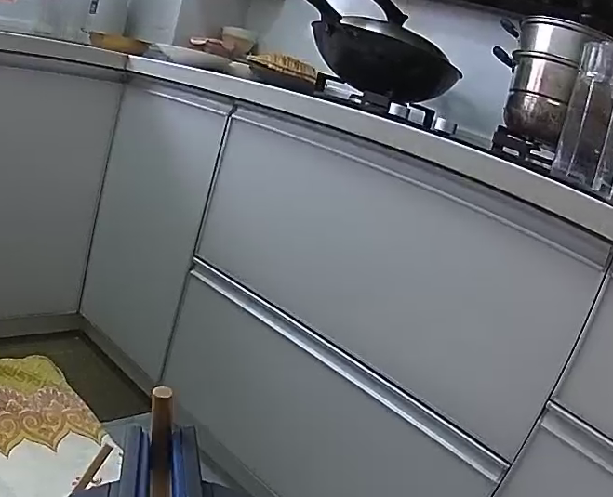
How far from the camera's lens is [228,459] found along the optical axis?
3.620ft

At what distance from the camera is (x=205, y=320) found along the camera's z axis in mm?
1140

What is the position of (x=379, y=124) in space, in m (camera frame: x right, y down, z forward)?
(0.115, -0.187, 0.862)

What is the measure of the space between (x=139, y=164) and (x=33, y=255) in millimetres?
353

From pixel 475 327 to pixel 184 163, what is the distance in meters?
0.686

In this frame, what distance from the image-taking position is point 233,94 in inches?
41.58

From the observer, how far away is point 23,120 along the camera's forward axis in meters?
1.139

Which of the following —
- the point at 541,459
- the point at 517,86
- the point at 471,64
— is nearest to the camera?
the point at 541,459

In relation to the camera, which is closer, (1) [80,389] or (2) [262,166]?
(2) [262,166]

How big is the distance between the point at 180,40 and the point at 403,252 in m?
1.125

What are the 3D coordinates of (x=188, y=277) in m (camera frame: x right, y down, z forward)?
(-0.244, 0.059, 1.172)

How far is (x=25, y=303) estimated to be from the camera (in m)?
1.321

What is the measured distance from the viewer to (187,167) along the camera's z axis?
1.168 m

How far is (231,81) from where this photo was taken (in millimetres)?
1052

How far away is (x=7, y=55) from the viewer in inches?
41.60

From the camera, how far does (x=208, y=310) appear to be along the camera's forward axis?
113.6 cm

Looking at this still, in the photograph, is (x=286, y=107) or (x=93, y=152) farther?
(x=93, y=152)

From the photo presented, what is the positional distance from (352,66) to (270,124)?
252mm

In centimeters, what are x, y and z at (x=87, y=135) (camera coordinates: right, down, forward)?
(-50.8, -28.0, 128.1)

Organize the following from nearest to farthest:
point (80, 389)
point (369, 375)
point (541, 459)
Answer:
point (541, 459) → point (369, 375) → point (80, 389)

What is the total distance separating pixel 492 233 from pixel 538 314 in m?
0.126

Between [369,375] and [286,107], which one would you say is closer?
[369,375]

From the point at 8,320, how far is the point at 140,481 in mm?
1408
